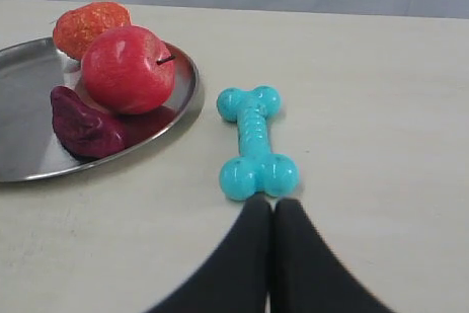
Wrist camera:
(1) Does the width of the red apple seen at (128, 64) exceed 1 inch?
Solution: yes
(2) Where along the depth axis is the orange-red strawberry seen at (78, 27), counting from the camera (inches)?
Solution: 20.4 inches
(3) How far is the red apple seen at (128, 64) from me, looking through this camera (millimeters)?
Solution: 433 millimeters
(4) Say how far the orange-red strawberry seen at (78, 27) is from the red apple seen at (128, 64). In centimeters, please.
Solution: 12.2 centimeters
